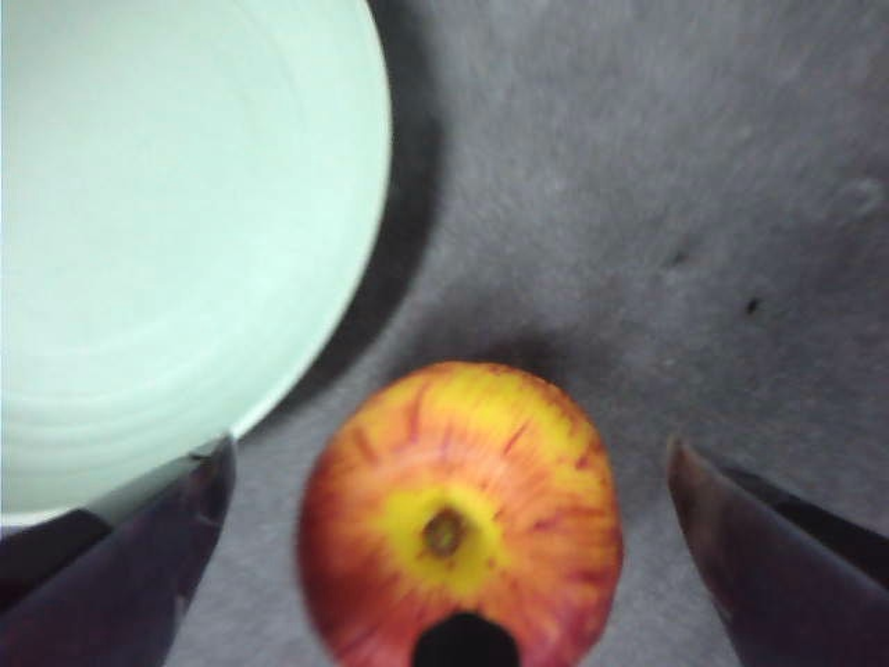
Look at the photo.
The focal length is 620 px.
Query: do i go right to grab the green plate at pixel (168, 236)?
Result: no
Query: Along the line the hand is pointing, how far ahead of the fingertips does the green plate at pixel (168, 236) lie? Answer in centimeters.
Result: 7.0 centimeters
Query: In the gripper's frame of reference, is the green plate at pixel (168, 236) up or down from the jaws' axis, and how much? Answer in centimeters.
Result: up: 3.1 centimeters
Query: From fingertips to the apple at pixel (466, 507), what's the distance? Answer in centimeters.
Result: 1.6 centimeters
